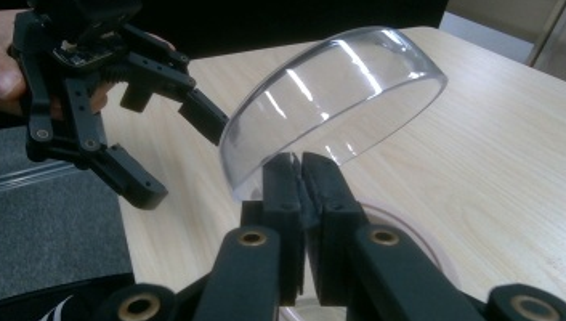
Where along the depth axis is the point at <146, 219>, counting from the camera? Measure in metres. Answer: 0.267 metres
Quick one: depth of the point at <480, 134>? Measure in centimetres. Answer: 38.9 centimetres
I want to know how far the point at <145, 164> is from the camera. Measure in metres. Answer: 0.315 metres
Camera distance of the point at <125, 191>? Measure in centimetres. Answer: 19.2 centimetres
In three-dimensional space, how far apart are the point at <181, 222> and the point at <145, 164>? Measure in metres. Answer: 0.081 metres
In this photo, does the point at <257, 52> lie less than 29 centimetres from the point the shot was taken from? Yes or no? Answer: no
